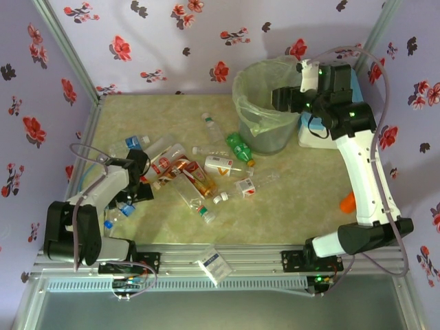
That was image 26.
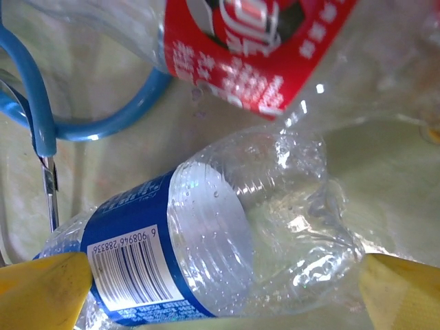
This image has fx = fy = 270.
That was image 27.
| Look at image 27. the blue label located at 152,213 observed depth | 8.3 centimeters |
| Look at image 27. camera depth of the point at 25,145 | 15.3 centimeters |
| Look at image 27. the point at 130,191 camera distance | 10.1 centimeters |
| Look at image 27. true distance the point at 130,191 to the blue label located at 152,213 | 2.3 centimeters |
